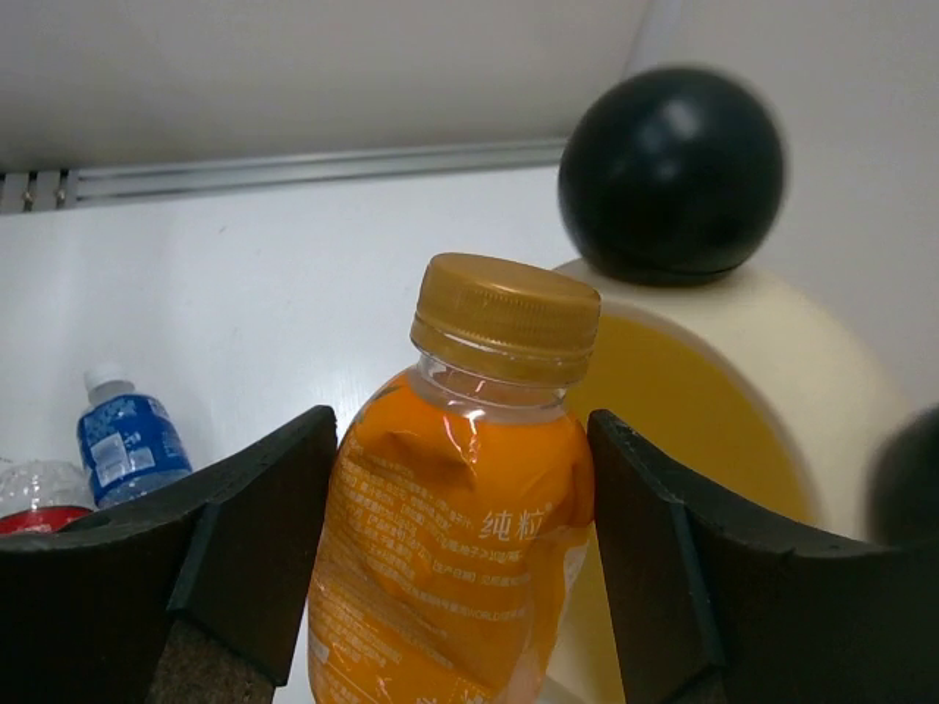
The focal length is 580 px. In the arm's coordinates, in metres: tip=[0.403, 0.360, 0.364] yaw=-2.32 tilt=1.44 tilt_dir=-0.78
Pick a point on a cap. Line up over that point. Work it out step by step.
Cap: at (506, 321)
Spot straight below the gripper: (459, 421)
Error right in the image ≈ 0.004 m
Error up in the image ≈ 0.002 m
Image right, in the arm's axes = (cos(yaw), sin(yaw)) = (cos(-2.32), sin(-2.32)) = (-0.681, -0.732)
Image up, in the arm's axes = (-sin(yaw), cos(yaw)) = (0.732, -0.681)
Move = error right * image right + error up * image up = 0.004 * (-0.681, -0.732) + 0.002 * (0.732, -0.681) = (-0.001, -0.004) m
New position = tip + move = (0.403, 0.360) + (-0.001, -0.004) = (0.402, 0.356) m
Length of the move = sqrt((-0.001)^2 + (-0.004)^2) = 0.004 m
Lined up before the move (within 0.02 m)? 0.004 < 0.02, so yes
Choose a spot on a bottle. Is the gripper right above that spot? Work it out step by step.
Bottle: at (461, 502)
Spot straight below the gripper: (459, 421)
Error right in the image ≈ -0.003 m
Error up in the image ≈ -0.030 m
Image right, in the arm's axes = (cos(yaw), sin(yaw)) = (cos(-2.32), sin(-2.32)) = (-0.681, -0.732)
Image up, in the arm's axes = (-sin(yaw), cos(yaw)) = (0.732, -0.681)
Move = error right * image right + error up * image up = -0.003 * (-0.681, -0.732) + (-0.030) * (0.732, -0.681) = (-0.020, 0.023) m
New position = tip + move = (0.403, 0.360) + (-0.020, 0.023) = (0.383, 0.383) m
Length of the move = sqrt((-0.020)^2 + 0.023^2) = 0.030 m
Lined up (within 0.02 m)? 0.030 >= 0.02, so no
